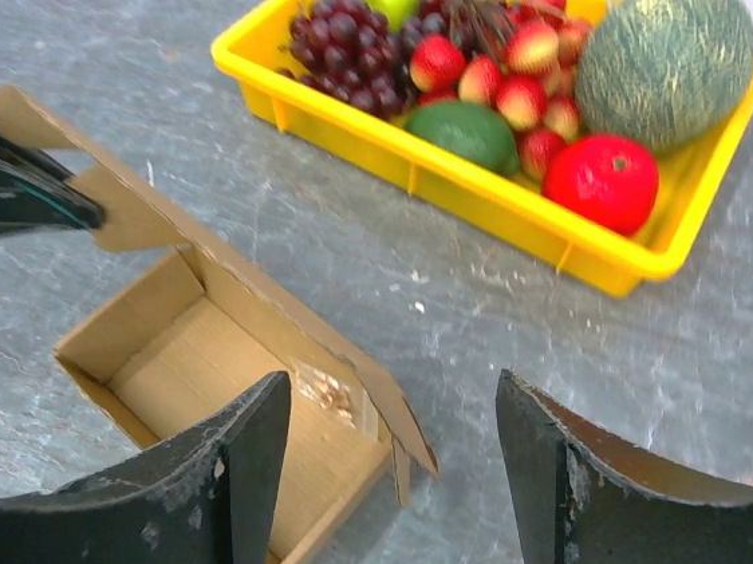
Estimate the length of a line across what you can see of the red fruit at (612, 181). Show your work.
Actual size ≈ 7.1 cm
Edges: (557, 153), (654, 202)
Apparent size = √((654 - 557)² + (202 - 153)²) = 109 px
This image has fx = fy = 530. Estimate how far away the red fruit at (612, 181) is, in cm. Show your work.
Depth = focal length × actual size / apparent size = 530 × 7.1 / 109 = 34.5 cm
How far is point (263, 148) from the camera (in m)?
0.432
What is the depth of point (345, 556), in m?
0.289
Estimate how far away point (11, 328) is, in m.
0.351
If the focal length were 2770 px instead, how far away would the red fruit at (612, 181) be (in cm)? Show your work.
Depth = focal length × actual size / apparent size = 2770 × 7.1 / 109 = 180.4 cm
